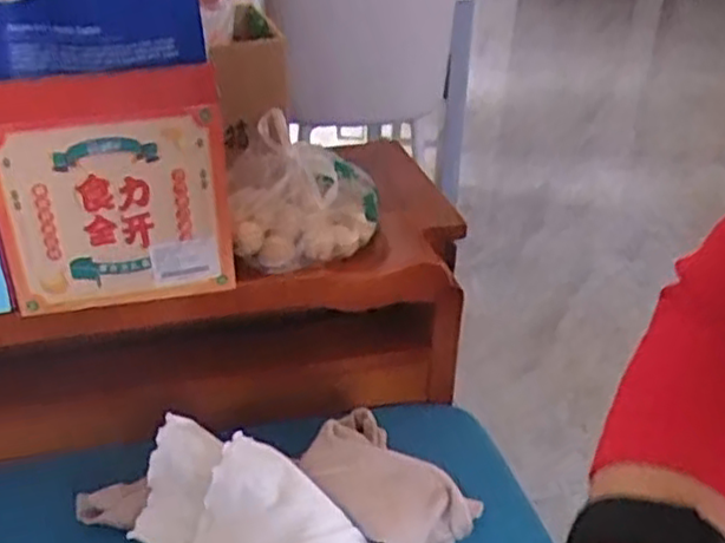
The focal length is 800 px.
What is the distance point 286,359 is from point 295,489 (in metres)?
0.23

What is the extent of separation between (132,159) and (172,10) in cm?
15.9

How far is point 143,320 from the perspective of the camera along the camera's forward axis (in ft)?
2.85

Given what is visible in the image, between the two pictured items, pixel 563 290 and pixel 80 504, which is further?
pixel 563 290

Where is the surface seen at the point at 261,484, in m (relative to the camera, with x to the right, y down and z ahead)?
(-0.096, 0.204, 0.756)

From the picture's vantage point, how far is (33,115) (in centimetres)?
72.1

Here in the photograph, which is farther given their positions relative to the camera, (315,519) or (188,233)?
(188,233)

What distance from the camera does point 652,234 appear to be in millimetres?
2333

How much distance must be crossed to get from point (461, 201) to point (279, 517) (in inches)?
68.88

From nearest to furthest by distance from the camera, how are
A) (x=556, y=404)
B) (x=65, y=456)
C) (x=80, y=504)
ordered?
(x=80, y=504) → (x=65, y=456) → (x=556, y=404)

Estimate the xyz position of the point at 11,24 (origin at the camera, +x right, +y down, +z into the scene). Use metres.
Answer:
(-0.322, -0.227, 0.732)

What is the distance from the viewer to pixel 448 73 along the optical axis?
7.086 feet

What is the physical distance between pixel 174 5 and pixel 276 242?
0.27 metres

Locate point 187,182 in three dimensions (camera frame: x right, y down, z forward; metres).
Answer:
(-0.175, -0.089, 0.798)

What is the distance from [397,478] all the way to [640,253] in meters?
1.64

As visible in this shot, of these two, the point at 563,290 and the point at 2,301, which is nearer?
the point at 2,301

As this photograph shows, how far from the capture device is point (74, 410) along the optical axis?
893 mm

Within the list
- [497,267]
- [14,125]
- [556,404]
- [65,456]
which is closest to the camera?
[14,125]

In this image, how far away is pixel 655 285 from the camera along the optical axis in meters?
2.06

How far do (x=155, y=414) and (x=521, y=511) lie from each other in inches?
16.91

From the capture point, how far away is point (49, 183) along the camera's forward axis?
76.2cm

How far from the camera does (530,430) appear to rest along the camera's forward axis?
5.284 feet

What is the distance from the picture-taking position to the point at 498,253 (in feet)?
7.43
